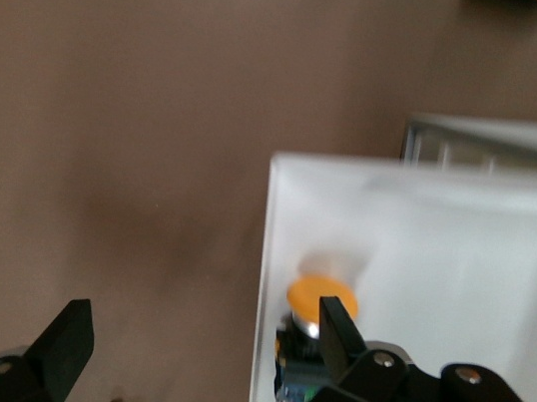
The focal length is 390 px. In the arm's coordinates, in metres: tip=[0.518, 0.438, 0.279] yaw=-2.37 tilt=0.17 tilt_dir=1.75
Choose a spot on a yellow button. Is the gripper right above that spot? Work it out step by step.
Yellow button: at (307, 289)
Spot straight below the gripper: (243, 153)
Gap right in the picture ≈ 0.051 m
Gap up in the picture ≈ -0.034 m
Picture right, in the arm's axes = (cos(yaw), sin(yaw)) = (cos(-2.37), sin(-2.37)) = (-0.717, -0.697)
Picture up, in the arm's axes = (-sin(yaw), cos(yaw)) = (0.697, -0.717)
Move = gap right × picture right + gap up × picture up = 0.051 × (-0.717, -0.697) + (-0.034) × (0.697, -0.717) = (-0.060, -0.011) m
New position = tip + move = (0.518, 0.438) + (-0.060, -0.011) = (0.458, 0.427) m
Distance to move = √((-0.060)² + (-0.011)²) = 0.061 m
Lined up (within 0.02 m)? 0.061 ≥ 0.02, so no
